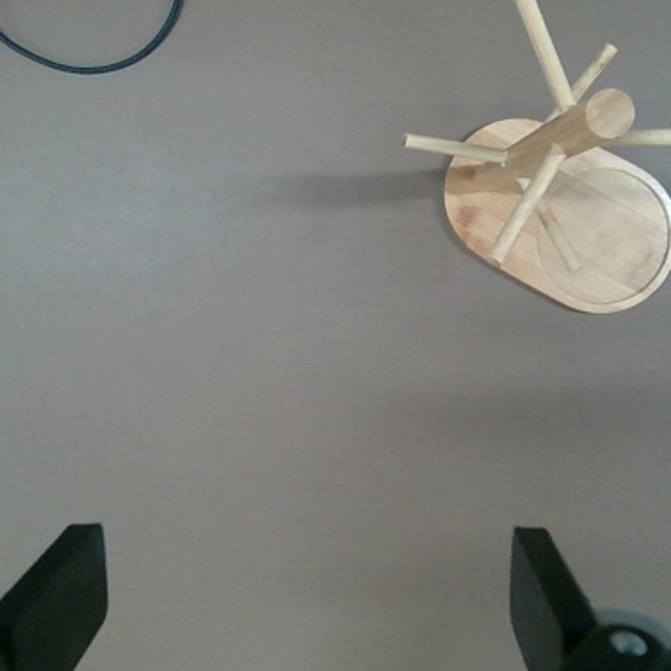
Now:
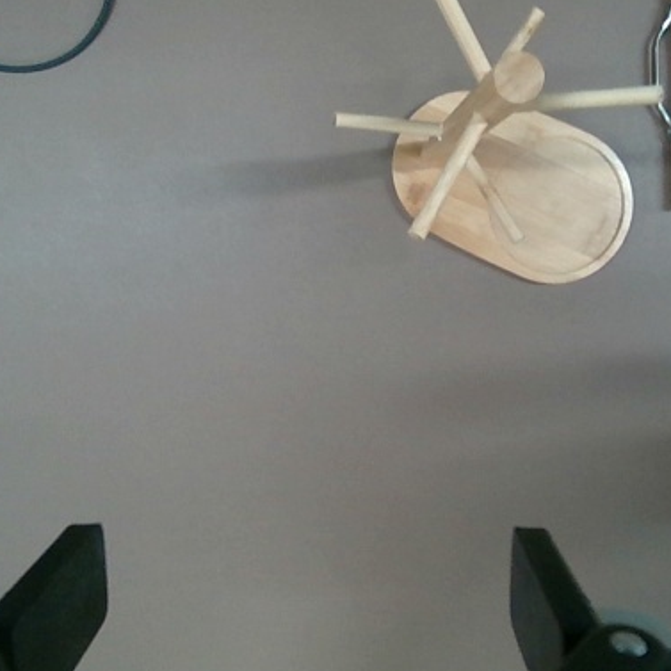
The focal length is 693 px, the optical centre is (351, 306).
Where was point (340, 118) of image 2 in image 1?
[410, 139]
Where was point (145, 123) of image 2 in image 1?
[203, 130]
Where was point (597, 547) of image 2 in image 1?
[622, 577]
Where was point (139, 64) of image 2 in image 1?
[201, 73]
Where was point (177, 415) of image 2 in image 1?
[214, 421]
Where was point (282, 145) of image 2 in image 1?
[336, 160]
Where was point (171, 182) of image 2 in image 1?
[225, 190]
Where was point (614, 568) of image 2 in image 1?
[638, 600]
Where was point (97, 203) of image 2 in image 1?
[149, 206]
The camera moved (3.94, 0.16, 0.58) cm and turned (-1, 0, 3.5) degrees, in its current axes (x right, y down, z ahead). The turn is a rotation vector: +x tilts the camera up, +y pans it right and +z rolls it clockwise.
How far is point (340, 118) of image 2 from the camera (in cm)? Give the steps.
In image 1: (410, 139)
Lens distortion: small
Corrected for the turn = (410, 139) rotated by (1, 0, -3.5) degrees = (400, 123)
Shift in x = 400 - 340 = 60 px
Pixels from centre = 400 - 351 = 49 px
Depth = (focal length * move right - pixels from centre * move ahead) / shift = (693 * 3.94 - 49 * 0.58) / 60 = (2730.42 - 28.42) / 60 = 2702 / 60 = 45.0 cm
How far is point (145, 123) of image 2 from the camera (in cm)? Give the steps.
In image 1: (203, 130)
Lens distortion: small
Corrected for the turn = (203, 130) rotated by (1, 0, -3.5) degrees = (191, 127)
Shift in x = 191 - 145 = 46 px
Pixels from centre = 191 - 351 = -160 px
Depth = (focal length * move right - pixels from centre * move ahead) / shift = (693 * 3.94 - (-160) * 0.58) / 46 = (2730.42 - (-92.8)) / 46 = 2823.22 / 46 = 61.4 cm
